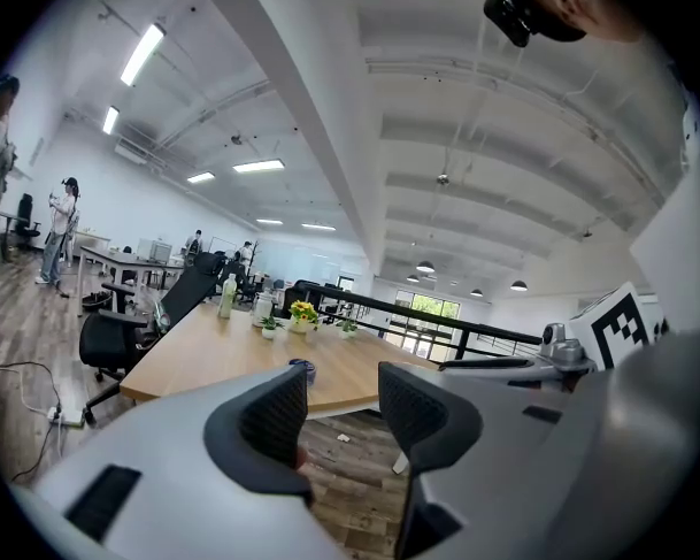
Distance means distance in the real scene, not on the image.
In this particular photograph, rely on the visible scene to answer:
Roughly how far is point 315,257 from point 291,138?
12.082 feet

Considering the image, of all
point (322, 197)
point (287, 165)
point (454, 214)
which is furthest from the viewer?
point (322, 197)

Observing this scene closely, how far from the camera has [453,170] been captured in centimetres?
272.0

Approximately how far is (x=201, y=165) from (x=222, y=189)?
1124 mm

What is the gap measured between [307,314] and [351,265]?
502.2cm

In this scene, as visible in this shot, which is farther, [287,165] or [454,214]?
[454,214]

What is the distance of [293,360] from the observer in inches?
18.99

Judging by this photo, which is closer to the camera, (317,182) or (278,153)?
(278,153)

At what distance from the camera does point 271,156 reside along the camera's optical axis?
3280mm

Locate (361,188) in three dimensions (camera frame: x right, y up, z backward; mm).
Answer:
(164, 1280, -2249)

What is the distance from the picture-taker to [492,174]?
8.144ft

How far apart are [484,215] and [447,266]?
2.529m

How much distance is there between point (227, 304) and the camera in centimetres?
73.1

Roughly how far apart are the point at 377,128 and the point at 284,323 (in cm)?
287.8

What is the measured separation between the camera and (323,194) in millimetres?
4559

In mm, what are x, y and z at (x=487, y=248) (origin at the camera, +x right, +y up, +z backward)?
(4374, 991, -4667)

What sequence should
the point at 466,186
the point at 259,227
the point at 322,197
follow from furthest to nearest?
1. the point at 259,227
2. the point at 322,197
3. the point at 466,186

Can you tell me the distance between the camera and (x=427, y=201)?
12.685ft

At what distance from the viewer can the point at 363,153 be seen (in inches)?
76.44

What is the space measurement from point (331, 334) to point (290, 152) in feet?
12.662

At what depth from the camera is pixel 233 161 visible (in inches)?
135.00

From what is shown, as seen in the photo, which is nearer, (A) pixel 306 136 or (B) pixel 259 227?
(A) pixel 306 136

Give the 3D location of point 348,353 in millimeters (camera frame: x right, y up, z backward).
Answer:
(-4, -347, -779)
